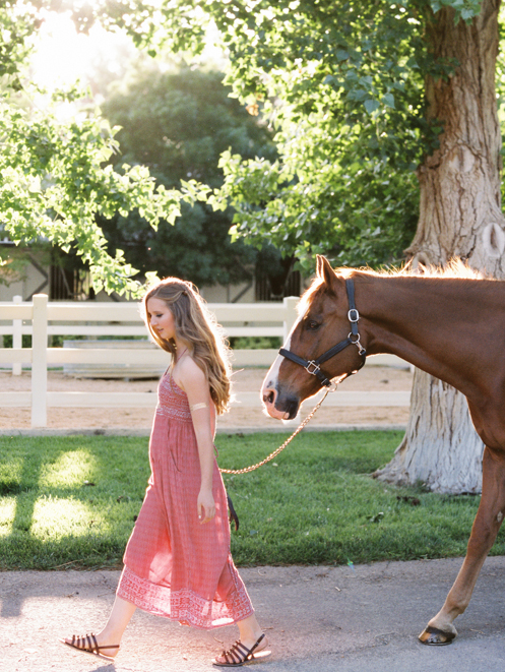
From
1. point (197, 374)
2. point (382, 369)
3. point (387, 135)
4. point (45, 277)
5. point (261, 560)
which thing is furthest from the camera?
point (45, 277)

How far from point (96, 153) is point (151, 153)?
15366mm

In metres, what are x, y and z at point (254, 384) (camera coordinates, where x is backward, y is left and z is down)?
(-16.92, -0.04, 0.93)

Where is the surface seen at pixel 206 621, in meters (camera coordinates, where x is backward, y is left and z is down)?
(-3.94, 0.20, 1.27)

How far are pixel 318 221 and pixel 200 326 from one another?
18.0 ft

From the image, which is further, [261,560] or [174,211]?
[174,211]

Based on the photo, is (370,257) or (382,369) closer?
(370,257)

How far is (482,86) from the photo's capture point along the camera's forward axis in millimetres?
7515

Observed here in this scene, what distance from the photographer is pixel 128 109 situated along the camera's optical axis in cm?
2525

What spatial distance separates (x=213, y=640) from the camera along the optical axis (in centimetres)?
436

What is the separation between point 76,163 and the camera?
9883 millimetres

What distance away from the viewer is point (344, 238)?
31.2ft

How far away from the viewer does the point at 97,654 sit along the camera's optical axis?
3.99m

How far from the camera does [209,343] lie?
13.1 feet

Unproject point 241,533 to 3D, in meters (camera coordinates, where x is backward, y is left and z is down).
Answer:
(-5.99, 0.08, 1.33)

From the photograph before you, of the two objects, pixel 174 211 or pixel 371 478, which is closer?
pixel 371 478

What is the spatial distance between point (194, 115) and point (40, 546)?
66.4 ft

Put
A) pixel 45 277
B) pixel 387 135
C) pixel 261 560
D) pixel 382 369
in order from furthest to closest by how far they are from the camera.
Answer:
pixel 45 277 > pixel 382 369 > pixel 387 135 > pixel 261 560

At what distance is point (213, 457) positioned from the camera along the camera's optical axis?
401cm

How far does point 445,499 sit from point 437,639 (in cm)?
295

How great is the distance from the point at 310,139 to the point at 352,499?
3987mm

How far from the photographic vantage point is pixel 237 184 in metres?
9.75

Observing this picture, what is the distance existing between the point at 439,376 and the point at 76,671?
2173 millimetres
